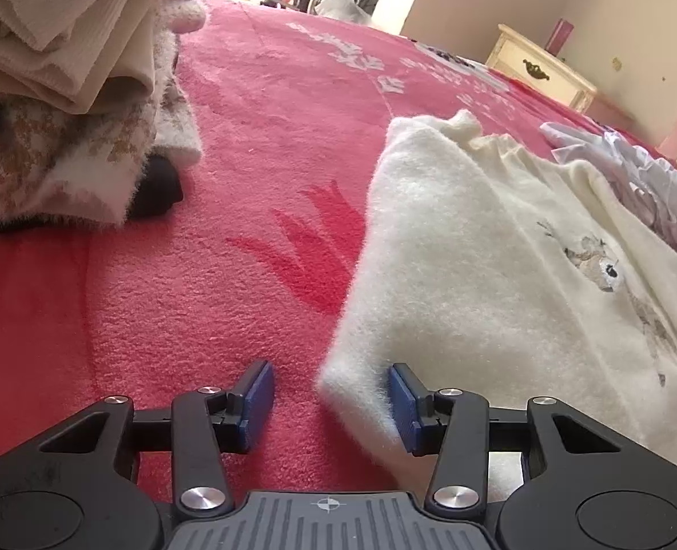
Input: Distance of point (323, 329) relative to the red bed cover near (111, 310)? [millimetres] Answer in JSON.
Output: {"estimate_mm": 86}
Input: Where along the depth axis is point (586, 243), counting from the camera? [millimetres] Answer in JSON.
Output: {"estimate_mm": 297}
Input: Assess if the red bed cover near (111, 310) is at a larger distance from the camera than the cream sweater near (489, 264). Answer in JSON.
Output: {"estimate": false}
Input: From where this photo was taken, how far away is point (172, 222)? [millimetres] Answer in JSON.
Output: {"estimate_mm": 188}
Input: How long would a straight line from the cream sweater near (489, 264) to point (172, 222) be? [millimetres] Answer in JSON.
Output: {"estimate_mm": 151}
